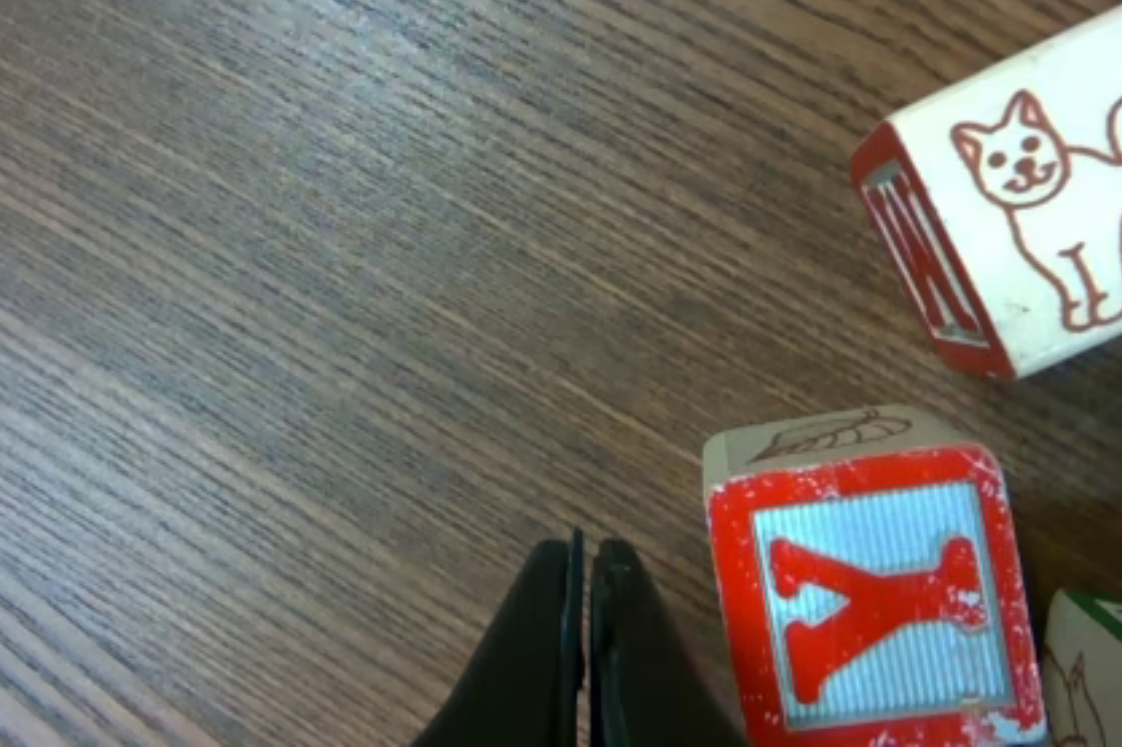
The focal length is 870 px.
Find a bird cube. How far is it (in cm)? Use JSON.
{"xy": [857, 509], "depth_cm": 8.7}
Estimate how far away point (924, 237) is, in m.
0.094
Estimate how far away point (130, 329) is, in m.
0.132
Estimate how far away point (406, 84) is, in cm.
12.7
